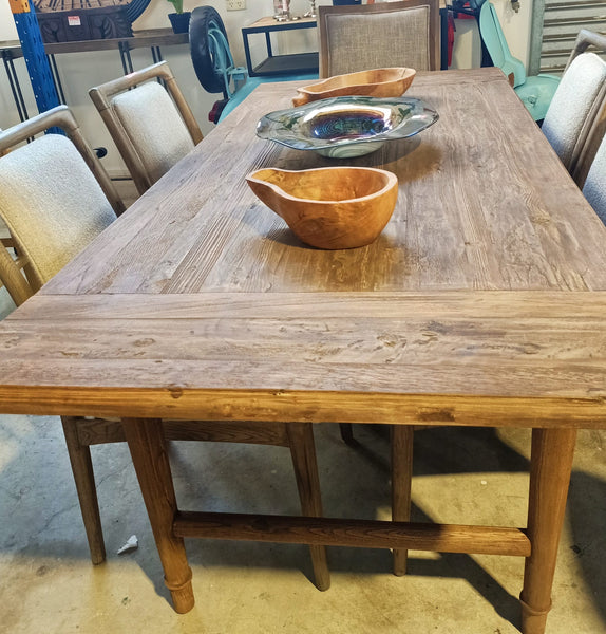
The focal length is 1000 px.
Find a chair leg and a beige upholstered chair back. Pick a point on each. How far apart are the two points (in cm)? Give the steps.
Chair leg: pixel (307, 490), depth ≈ 260.5 cm
Beige upholstered chair back: pixel (148, 122), depth ≈ 341.7 cm
Gap across the image ≈ 123.9 cm
Depth gap = 341.7 - 260.5 = 81.2 cm
Total distance = sqrt(gap across the image^2 + depth gap^2) = sqrt(123.9^2 + 81.2^2) = 148.1 cm
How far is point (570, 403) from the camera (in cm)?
189.6
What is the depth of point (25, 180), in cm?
269.6
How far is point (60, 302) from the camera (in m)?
2.27
